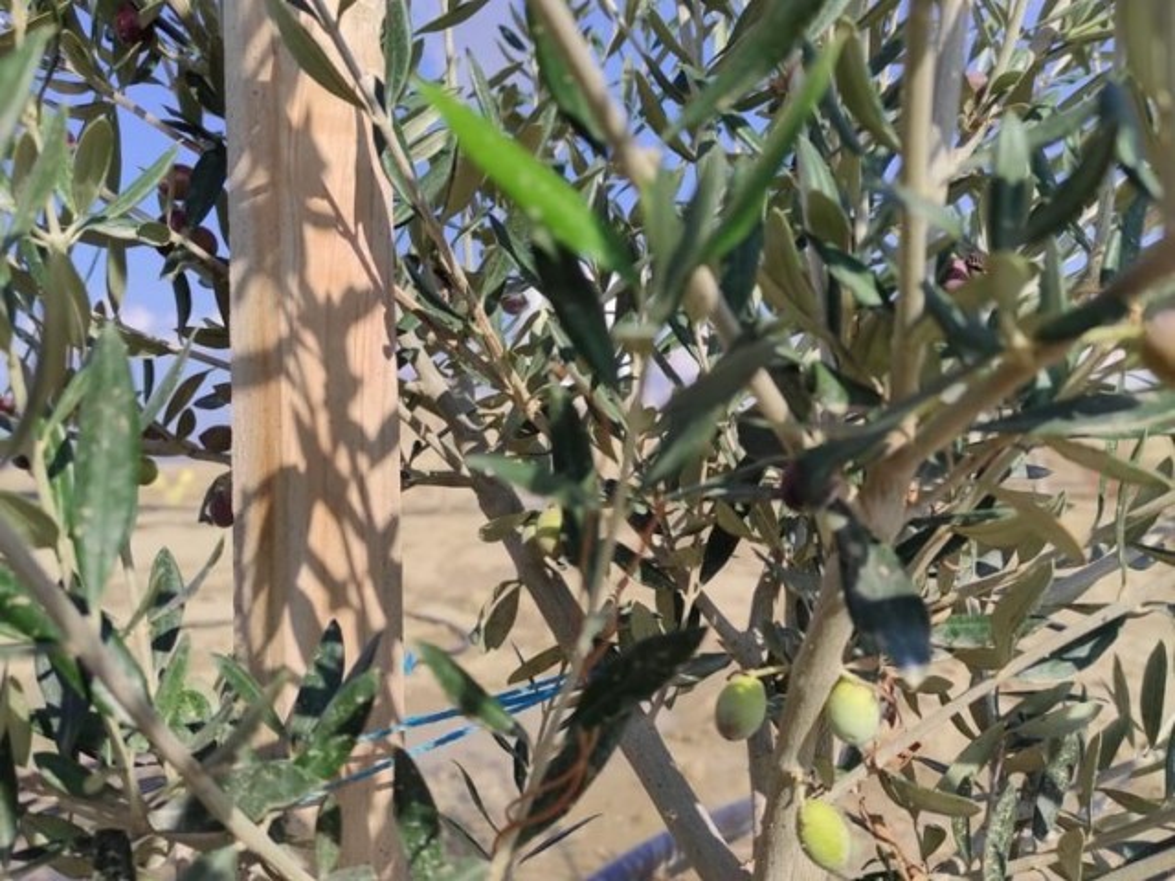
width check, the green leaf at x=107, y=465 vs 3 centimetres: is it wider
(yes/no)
No
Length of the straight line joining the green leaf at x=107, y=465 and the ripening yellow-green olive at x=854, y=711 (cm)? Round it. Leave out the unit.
21
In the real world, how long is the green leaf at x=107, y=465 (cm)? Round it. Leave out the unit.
6
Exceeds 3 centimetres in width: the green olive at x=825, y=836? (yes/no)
No
